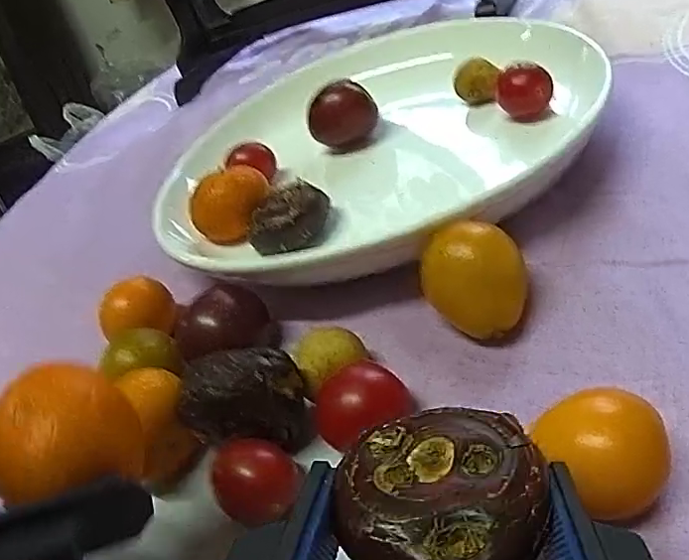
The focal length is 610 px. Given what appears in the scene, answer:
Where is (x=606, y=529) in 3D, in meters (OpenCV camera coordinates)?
(0.043, 0.041, 0.089)

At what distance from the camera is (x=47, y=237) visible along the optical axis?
0.479 m

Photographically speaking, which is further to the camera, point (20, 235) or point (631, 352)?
point (20, 235)

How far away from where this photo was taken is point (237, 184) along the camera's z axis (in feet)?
1.007

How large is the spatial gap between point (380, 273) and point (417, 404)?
0.249ft

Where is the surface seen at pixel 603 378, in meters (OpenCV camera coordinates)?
(0.082, 0.031, 0.181)

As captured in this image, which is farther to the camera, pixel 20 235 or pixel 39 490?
pixel 20 235

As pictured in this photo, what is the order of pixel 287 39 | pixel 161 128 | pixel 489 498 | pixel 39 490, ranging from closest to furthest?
pixel 489 498, pixel 39 490, pixel 161 128, pixel 287 39

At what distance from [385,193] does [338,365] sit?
0.123m

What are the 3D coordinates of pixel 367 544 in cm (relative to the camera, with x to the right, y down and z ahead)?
(0.3, 4.6, 10.0)

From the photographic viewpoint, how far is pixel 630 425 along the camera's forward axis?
0.440 ft

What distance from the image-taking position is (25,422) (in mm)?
139

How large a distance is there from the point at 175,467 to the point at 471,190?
0.580ft

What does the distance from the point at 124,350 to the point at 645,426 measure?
0.667ft

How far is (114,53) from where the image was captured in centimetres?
159.9

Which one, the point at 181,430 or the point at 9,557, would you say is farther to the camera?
the point at 181,430

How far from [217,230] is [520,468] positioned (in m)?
0.237

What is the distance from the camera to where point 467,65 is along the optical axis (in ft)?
1.111

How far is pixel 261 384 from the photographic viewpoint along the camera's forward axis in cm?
19.5

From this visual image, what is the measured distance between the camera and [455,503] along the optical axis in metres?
0.098

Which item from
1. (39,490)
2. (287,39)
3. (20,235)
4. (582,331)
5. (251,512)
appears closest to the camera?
(39,490)

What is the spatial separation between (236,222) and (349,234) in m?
0.061

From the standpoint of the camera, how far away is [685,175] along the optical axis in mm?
234
